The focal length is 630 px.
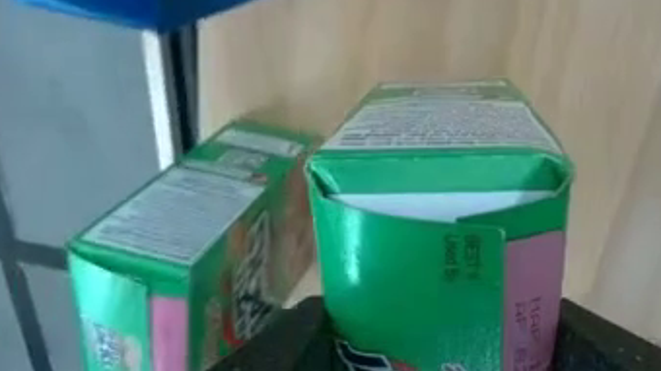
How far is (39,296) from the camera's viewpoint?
1683 mm

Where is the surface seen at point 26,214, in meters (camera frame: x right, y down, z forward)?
(-0.735, 0.073, 1.584)

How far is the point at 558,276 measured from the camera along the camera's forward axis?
0.091 meters

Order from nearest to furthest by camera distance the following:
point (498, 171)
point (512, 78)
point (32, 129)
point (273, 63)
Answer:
1. point (498, 171)
2. point (512, 78)
3. point (273, 63)
4. point (32, 129)

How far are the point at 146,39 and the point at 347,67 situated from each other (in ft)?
0.441

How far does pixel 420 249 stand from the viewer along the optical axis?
8.9cm

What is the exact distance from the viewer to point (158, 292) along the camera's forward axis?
0.625 feet

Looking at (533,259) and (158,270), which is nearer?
(533,259)

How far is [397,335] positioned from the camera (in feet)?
0.306

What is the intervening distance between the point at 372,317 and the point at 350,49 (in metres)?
0.191

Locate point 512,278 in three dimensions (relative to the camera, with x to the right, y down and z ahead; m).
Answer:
(0.026, 0.014, 0.089)

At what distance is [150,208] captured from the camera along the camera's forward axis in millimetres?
216

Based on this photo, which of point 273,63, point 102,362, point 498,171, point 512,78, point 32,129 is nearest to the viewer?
point 498,171

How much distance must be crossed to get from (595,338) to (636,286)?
0.264 metres

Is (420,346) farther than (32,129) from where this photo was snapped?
No

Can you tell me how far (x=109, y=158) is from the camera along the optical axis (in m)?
1.428

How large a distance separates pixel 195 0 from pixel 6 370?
78.57 inches

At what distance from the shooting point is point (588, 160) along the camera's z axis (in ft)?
0.836

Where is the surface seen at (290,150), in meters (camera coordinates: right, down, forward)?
(-0.016, -0.014, 0.268)

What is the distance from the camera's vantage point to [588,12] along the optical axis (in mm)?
233

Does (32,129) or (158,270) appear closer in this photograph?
(158,270)

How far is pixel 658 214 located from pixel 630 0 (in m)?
0.119

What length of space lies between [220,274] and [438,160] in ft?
0.443
